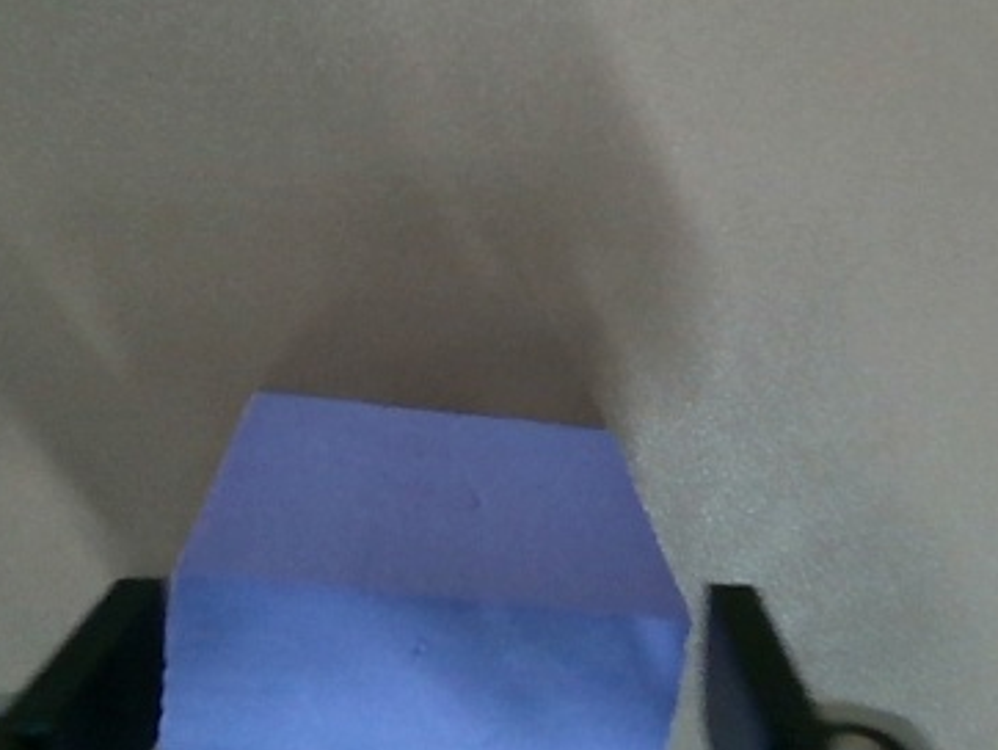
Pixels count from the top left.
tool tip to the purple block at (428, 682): 5 cm
